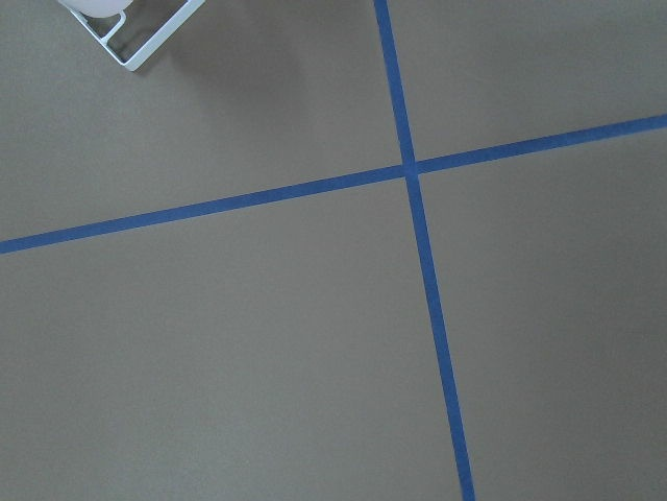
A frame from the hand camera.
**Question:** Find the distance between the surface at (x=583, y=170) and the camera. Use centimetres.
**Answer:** 36 cm

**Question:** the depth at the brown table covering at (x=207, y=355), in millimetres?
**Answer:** 390 mm

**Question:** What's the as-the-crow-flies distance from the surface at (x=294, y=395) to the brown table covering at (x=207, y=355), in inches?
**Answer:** 3 in

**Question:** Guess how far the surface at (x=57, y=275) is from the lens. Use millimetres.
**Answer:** 399 mm

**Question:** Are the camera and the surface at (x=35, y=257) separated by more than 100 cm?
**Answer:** No

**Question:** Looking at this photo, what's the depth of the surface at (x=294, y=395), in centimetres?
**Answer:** 39 cm

